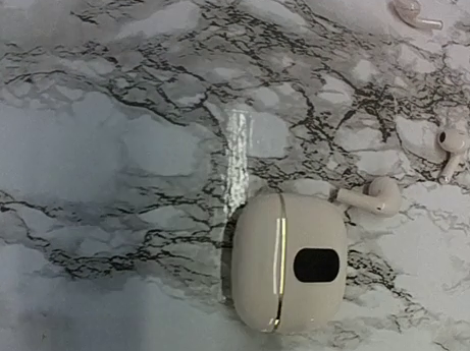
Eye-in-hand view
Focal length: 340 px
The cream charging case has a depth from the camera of 12 cm.
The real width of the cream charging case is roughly 4 cm.
